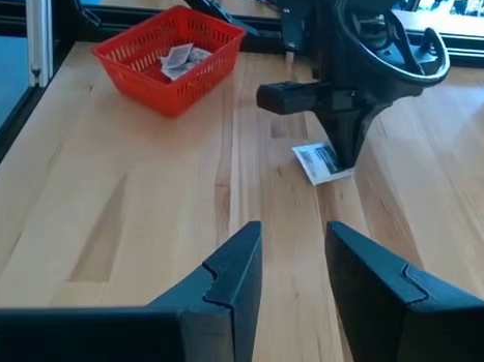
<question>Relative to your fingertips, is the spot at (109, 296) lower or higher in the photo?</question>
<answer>lower</answer>
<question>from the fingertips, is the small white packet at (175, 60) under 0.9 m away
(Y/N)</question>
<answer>Y</answer>
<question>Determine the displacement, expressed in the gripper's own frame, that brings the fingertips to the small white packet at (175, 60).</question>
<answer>0.131 m to the left; 0.045 m up; 0.369 m forward</answer>
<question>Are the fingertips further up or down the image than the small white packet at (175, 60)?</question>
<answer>down</answer>
